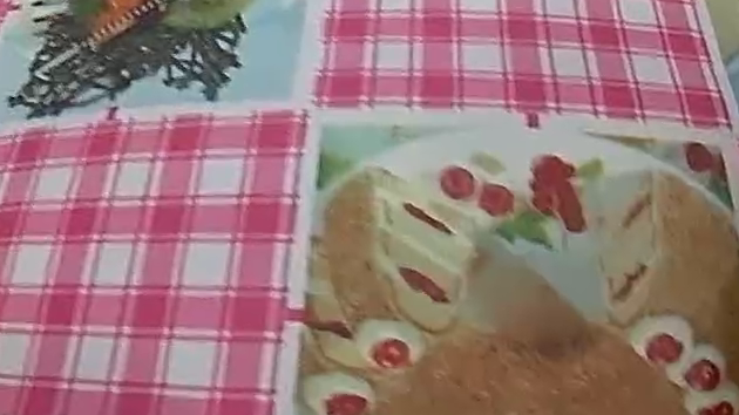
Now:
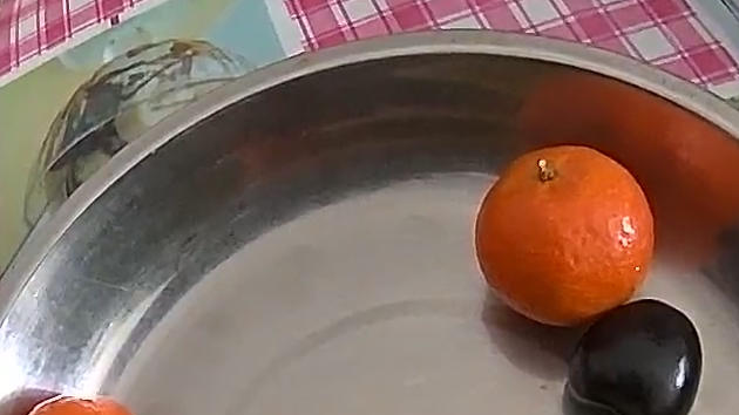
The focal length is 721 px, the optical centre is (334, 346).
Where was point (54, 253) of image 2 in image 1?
out of view
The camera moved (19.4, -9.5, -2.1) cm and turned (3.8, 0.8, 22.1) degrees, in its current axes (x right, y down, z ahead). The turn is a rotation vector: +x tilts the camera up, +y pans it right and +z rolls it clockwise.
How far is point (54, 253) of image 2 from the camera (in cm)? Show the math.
In image 1: out of view, so can't triangulate
Depth ~ 17.6 cm
